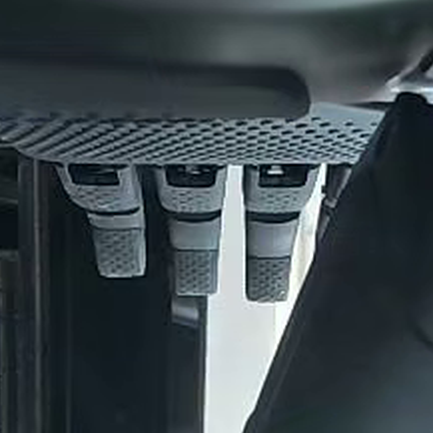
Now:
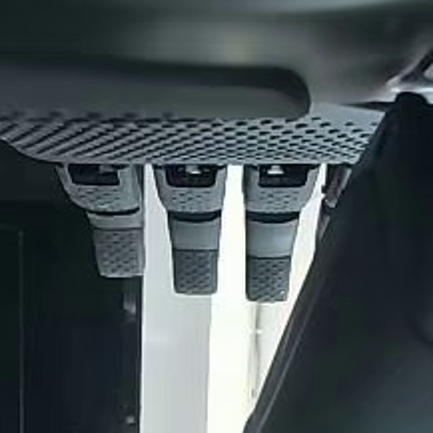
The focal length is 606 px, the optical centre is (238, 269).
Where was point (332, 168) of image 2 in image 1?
on the gripper
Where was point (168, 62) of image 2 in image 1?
on the gripper
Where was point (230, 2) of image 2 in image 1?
on the gripper
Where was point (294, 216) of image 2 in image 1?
on the gripper
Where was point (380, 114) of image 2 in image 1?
on the gripper
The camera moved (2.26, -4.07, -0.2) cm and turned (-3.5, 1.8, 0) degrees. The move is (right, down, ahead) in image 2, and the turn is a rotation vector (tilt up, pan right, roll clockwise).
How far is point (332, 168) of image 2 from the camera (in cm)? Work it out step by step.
Same point in image 1: it moves with the camera, so can't triangulate
Depth by eye ≈ 15.5 cm
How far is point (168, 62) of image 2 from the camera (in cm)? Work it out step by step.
Same point in image 1: it moves with the camera, so can't triangulate
Depth by eye ≈ 6.5 cm
